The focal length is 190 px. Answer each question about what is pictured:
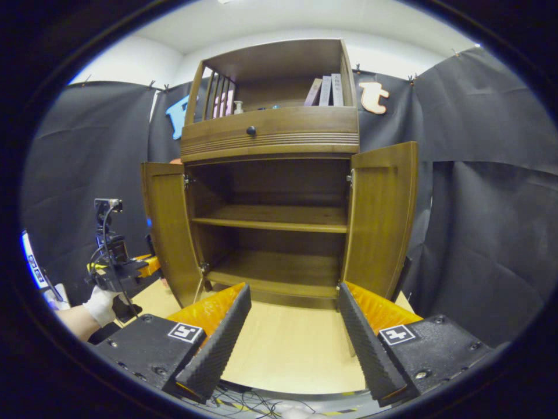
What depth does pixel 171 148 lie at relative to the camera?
0.993m

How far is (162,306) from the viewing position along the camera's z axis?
55.2cm

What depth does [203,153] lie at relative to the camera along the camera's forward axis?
0.525 meters

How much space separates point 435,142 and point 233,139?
1.026 meters

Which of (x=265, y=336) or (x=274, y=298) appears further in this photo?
(x=274, y=298)

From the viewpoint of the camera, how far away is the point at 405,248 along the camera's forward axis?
0.644ft

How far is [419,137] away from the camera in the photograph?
81.1 centimetres

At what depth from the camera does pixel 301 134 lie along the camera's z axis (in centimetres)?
44.8

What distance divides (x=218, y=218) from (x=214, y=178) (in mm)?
233

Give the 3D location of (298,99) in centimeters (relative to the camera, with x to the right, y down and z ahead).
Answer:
(8.2, -61.8, 76.7)

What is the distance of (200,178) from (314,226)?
46.0 cm

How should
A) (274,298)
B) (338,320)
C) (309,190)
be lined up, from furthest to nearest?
1. (309,190)
2. (274,298)
3. (338,320)

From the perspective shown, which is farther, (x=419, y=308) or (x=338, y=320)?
(x=419, y=308)

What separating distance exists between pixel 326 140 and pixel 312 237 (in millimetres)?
582

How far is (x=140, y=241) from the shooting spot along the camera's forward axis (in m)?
0.943

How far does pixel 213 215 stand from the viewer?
66.6 centimetres

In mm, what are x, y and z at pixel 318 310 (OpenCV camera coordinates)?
(139, 429, 588)

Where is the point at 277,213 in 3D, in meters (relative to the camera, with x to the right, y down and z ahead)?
(-0.006, 0.018, 0.675)

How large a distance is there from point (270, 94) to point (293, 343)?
1.200 m

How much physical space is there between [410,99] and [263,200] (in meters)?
1.205

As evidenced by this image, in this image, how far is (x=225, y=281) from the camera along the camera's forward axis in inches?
25.85

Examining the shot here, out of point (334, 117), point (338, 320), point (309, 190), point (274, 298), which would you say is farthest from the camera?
point (309, 190)

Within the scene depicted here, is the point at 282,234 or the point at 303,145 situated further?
the point at 282,234
